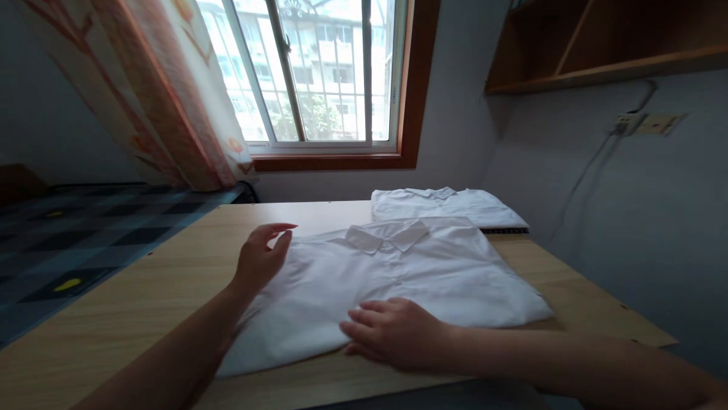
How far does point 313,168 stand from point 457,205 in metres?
0.86

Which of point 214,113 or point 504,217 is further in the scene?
point 214,113

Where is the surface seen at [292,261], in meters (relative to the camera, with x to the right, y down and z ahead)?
(-0.142, 0.150, 0.409)

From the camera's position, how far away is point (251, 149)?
110.3 centimetres

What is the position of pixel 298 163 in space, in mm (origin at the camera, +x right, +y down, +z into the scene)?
(-357, -307, 1135)

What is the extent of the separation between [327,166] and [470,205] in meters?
0.85

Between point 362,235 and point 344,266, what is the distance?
0.364ft

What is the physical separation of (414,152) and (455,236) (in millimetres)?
890

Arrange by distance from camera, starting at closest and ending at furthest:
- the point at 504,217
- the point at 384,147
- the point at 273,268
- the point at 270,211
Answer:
the point at 273,268, the point at 504,217, the point at 270,211, the point at 384,147

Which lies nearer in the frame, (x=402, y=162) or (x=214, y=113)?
(x=214, y=113)

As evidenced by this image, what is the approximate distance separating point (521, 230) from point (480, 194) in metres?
0.25

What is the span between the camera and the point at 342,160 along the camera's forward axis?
116.7 centimetres

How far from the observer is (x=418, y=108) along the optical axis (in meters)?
1.02

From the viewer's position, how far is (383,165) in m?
1.21

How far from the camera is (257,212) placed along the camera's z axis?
0.64 meters

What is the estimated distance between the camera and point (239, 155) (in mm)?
1072

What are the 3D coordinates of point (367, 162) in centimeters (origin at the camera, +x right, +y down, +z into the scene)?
(2.6, -34.1, 118.8)

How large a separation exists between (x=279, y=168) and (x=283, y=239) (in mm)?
955

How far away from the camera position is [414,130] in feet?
3.59

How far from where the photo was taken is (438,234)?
460mm

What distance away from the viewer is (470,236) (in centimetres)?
44.5

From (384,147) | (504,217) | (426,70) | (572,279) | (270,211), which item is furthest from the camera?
(384,147)

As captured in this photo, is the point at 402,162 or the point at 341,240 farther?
the point at 402,162
